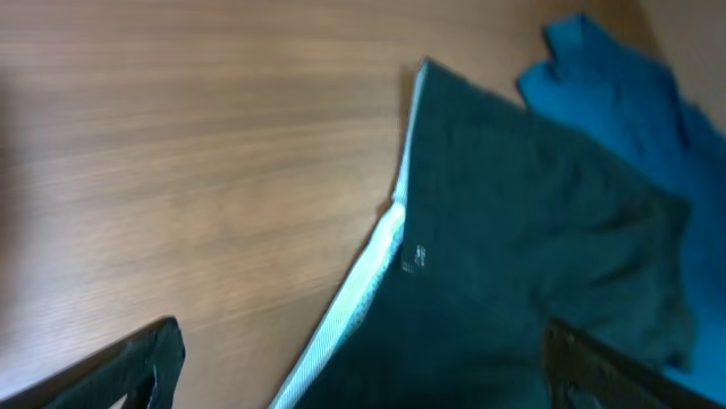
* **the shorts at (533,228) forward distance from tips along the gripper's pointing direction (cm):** 31.9
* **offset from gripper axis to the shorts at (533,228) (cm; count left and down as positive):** (-20.6, 15.0)
